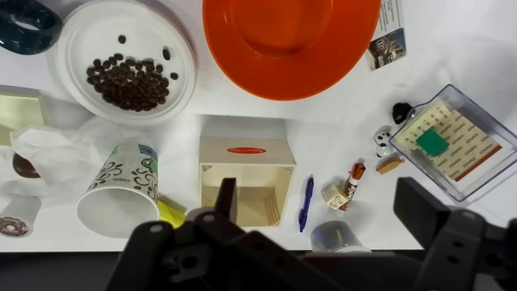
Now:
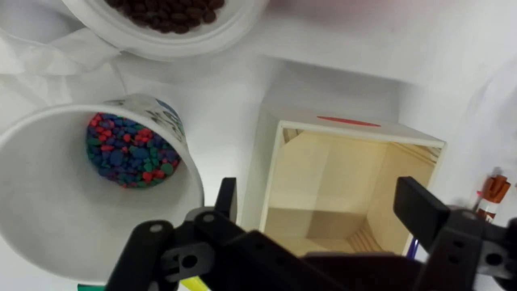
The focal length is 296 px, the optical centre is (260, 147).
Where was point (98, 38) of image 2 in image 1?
[104, 119]
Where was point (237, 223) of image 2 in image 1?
[197, 195]
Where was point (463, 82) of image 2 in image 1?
[326, 116]
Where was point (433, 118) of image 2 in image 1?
[310, 136]
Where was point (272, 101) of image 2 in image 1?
[206, 135]
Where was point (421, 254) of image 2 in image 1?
[314, 206]
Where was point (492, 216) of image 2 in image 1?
[355, 186]
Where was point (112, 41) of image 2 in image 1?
[111, 120]
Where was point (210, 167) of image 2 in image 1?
[176, 169]
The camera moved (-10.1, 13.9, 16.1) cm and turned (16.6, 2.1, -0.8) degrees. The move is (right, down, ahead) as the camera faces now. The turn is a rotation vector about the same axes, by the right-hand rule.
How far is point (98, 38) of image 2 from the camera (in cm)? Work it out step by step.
Match in image 1: (104, 119)
Lens distortion: small
Corrected for the turn = (104, 119) rotated by (-16.6, -2.1, 0.8) degrees = (87, 204)
Shift in y = 204 - 38 = 166 px
Pixels from centre = 204 - 147 = 57 px
Depth = (focal length * move down - pixels from centre * move ahead) / shift = (296 * 13.9 - 57 * 16.1) / 166 = (4114.4 - 917.7) / 166 = 3196.7 / 166 = 19.3 cm
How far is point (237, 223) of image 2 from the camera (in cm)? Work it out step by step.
Match in image 1: (197, 195)
Lens distortion: small
Corrected for the turn = (197, 195) rotated by (-16.6, -2.1, 0.8) degrees = (177, 290)
Shift in y = 290 - 223 = 67 px
Pixels from centre = 290 - 147 = 143 px
Depth = (focal length * move down - pixels from centre * move ahead) / shift = (296 * 13.9 - 143 * 16.1) / 67 = (4114.4 - 2302.3) / 67 = 1812.1 / 67 = 27.0 cm
